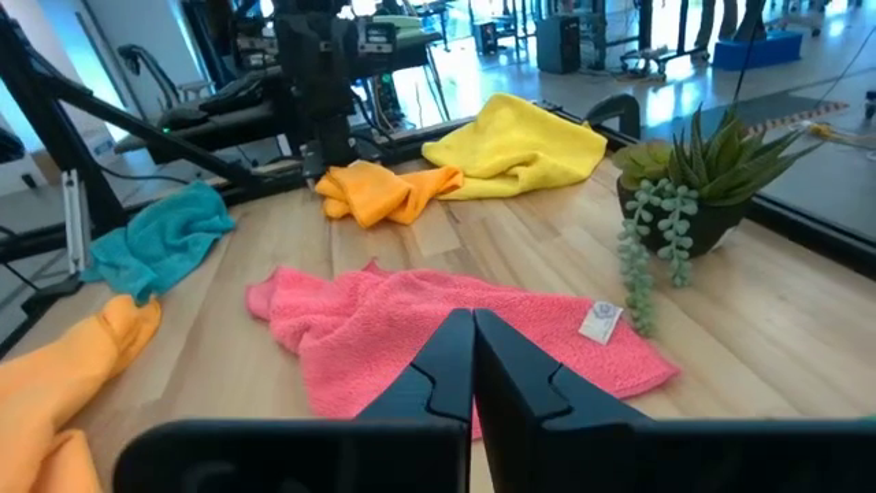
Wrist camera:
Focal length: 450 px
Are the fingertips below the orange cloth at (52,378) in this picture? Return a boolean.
False.
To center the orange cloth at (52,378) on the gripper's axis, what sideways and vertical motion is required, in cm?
Left: 31.3 cm, down: 16.2 cm.
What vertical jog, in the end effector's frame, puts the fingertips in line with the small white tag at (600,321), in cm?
Down: 10.6 cm.
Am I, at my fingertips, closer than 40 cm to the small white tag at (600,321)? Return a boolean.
True
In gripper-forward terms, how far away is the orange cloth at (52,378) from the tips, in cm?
19.3 cm.
